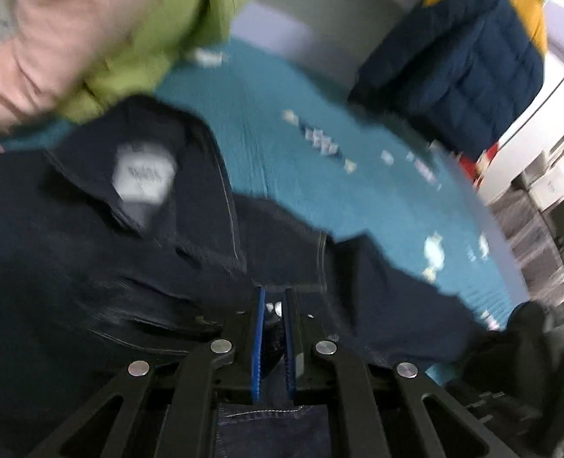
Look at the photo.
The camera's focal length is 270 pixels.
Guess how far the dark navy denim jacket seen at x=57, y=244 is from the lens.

Roughly 13.3 centimeters from the viewpoint.

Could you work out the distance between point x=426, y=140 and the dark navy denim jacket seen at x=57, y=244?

My estimate is 108.7 centimeters.

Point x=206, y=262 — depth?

The depth is 19.3 centimeters.

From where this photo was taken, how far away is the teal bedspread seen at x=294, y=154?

Around 35.5 centimeters.

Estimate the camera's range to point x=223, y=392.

Estimated at 6.2 centimeters.

